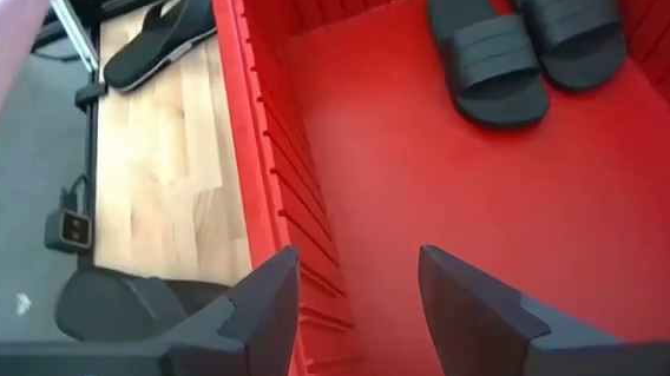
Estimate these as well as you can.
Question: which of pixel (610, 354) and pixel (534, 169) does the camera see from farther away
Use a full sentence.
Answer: Depth comparison of pixel (610, 354) and pixel (534, 169): the farther is pixel (534, 169).

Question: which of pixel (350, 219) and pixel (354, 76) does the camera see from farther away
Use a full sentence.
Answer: Depth comparison of pixel (350, 219) and pixel (354, 76): the farther is pixel (354, 76).

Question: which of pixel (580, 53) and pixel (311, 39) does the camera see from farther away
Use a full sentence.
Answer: Depth comparison of pixel (580, 53) and pixel (311, 39): the farther is pixel (311, 39).

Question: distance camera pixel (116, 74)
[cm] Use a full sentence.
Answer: The distance from the camera to pixel (116, 74) is 60.0 centimeters.

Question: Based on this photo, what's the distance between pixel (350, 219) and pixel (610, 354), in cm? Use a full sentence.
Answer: The vector from pixel (350, 219) to pixel (610, 354) has a length of 38.9 centimeters.

